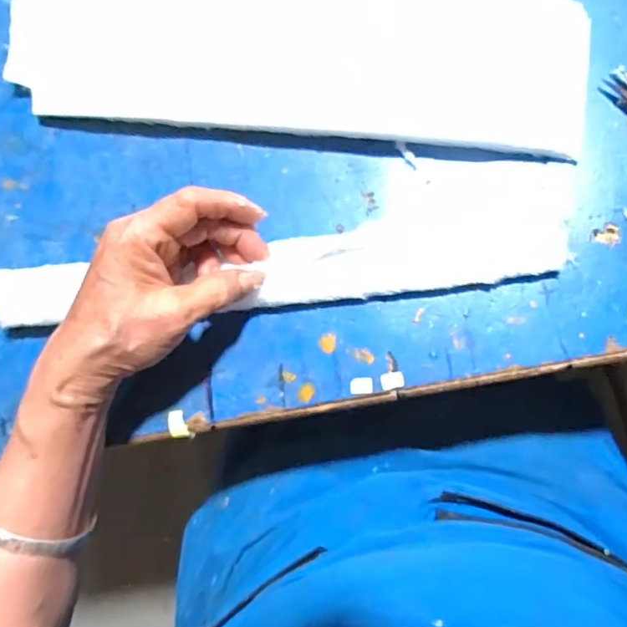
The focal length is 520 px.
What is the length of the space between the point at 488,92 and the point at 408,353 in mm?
169

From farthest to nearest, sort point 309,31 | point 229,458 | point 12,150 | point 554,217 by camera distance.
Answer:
point 229,458 → point 12,150 → point 309,31 → point 554,217

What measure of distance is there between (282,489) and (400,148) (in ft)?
0.871

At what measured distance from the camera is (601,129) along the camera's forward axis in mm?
301

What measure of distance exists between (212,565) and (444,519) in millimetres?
183

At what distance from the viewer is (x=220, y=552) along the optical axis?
399mm

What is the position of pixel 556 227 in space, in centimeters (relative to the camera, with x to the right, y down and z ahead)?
(14.6, -5.1, 30.2)

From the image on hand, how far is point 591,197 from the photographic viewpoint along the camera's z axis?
30.0 cm

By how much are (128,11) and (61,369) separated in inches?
9.47

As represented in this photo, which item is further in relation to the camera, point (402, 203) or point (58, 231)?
point (58, 231)

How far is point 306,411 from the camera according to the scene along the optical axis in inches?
12.52

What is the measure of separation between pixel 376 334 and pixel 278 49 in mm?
193

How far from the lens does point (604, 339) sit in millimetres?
288

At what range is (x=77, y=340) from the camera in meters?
0.265

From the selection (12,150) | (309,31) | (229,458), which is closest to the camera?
(309,31)

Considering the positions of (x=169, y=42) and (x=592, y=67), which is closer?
(x=592, y=67)

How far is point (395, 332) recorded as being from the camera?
31.2 cm

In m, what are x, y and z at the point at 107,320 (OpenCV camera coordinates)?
(-0.098, 0.003, 0.263)

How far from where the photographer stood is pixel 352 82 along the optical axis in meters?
0.330

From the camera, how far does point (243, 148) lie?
343mm

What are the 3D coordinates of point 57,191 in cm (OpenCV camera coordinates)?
(-16.7, -8.0, 36.0)

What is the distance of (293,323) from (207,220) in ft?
0.262

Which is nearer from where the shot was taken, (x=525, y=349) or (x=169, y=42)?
(x=525, y=349)
